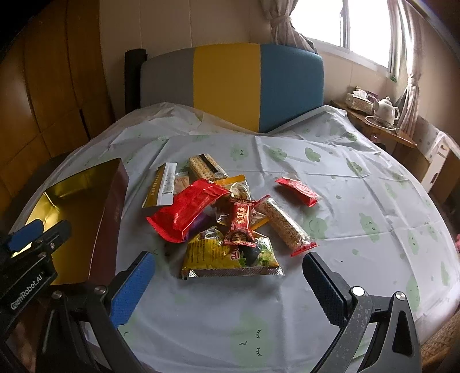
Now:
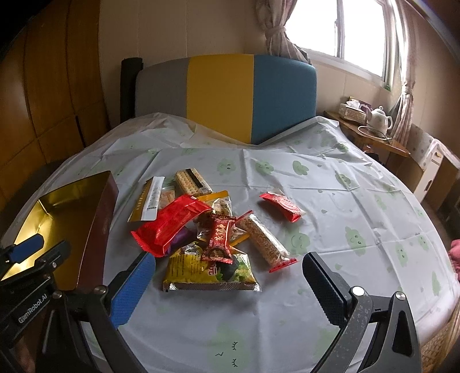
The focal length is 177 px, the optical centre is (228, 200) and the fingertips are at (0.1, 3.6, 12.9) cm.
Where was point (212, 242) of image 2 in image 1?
[233, 226]
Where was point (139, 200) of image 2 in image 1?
[153, 185]
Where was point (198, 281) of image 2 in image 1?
[220, 267]
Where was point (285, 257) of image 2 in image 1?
[306, 241]
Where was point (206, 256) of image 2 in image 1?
[228, 240]
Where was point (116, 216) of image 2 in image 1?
[128, 204]
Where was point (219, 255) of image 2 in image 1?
[242, 239]
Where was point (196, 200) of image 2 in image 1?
[213, 184]
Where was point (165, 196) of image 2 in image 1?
[179, 181]
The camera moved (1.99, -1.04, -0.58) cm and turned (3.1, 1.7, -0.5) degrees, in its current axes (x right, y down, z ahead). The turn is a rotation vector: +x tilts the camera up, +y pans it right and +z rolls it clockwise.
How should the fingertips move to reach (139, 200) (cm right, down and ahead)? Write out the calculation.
Match in image 1: (153, 185)
Lens distortion: small
Corrected for the turn = (153, 185) rotated by (-3.1, -1.7, 0.5) degrees = (147, 194)
Shift in x = 147 − 139 = 8 px, too small to triangulate
Estimated depth ≈ 26.4 cm
Right of the camera ≈ -14.6 cm
Down from the camera ≈ 0.1 cm
Offset = (right, down, depth) − fingertips = (-14.6, 0.1, 26.4) − (0.1, 3.6, 12.9) = (-14.7, -3.5, 13.5) cm
Between the fingers? no
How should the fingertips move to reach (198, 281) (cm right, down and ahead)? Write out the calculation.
Match in image 1: (220, 267)
Lens distortion: too large to triangulate
Estimated depth ≈ 18.9 cm
Right of the camera ≈ -3.5 cm
Down from the camera ≈ 9.6 cm
Offset = (right, down, depth) − fingertips = (-3.5, 9.6, 18.9) − (0.1, 3.6, 12.9) = (-3.6, 6.0, 6.0) cm
Between the fingers? no
